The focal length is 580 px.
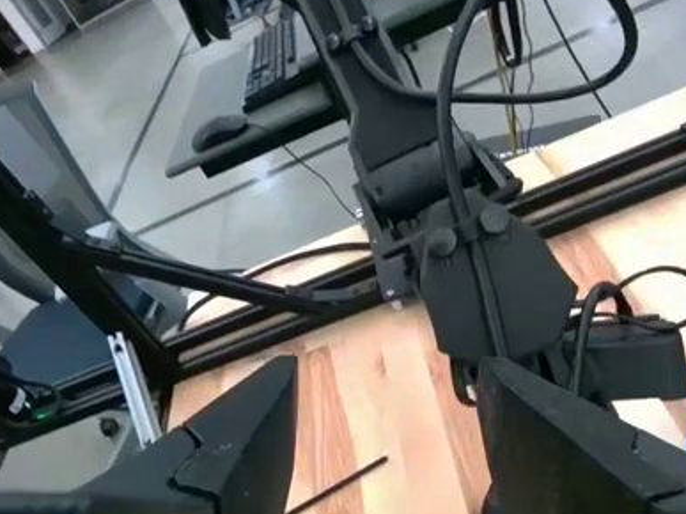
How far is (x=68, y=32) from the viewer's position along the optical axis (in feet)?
19.930

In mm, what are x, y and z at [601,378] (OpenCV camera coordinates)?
(137, 65, 303)

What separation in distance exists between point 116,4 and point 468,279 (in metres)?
6.890

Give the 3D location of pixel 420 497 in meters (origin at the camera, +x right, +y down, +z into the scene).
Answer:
(0.067, 0.205, 0.483)

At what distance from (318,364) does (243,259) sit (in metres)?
1.811

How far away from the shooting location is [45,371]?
4.476ft

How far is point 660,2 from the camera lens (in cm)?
271.4

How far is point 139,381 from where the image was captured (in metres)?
0.667

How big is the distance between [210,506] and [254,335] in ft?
2.201

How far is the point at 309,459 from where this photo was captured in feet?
1.829

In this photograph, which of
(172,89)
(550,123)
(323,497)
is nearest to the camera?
(323,497)

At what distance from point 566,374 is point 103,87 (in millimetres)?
5485

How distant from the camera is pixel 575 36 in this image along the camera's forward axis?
9.033 feet

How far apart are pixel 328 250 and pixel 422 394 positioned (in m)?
0.299

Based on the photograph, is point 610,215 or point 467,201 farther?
point 610,215

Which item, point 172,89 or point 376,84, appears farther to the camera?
point 172,89

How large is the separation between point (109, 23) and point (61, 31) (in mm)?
531

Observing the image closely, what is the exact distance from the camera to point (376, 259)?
70.6 cm

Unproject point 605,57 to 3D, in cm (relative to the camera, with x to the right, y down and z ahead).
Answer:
(112.6, -85.3, 250.6)

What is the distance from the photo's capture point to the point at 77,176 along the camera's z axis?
1.541 metres

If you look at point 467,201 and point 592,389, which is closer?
point 467,201

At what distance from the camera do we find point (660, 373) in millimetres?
293

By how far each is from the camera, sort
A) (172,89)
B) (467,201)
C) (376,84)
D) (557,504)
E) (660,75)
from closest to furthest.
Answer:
(557,504)
(467,201)
(376,84)
(660,75)
(172,89)
